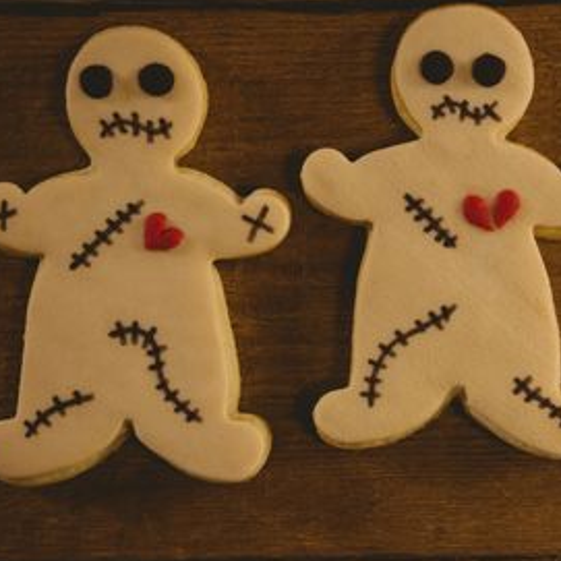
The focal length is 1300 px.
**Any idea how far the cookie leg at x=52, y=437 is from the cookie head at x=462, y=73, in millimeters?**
134 millimeters

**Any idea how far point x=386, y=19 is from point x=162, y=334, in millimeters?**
97 millimeters

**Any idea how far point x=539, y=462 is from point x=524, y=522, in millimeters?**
15 millimeters

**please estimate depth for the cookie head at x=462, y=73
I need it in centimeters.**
32.0 centimeters

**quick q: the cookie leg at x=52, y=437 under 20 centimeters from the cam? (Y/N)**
N

